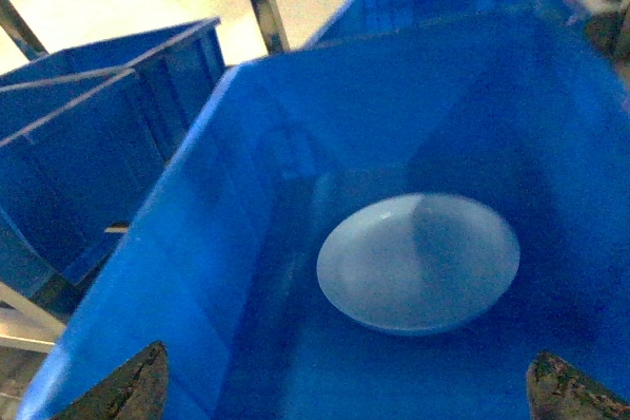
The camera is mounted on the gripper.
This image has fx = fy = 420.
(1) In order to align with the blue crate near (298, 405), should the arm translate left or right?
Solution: left
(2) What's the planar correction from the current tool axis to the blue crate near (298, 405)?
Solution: 0.8 in left; 8.3 in down
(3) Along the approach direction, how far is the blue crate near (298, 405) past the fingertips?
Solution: 6.6 in
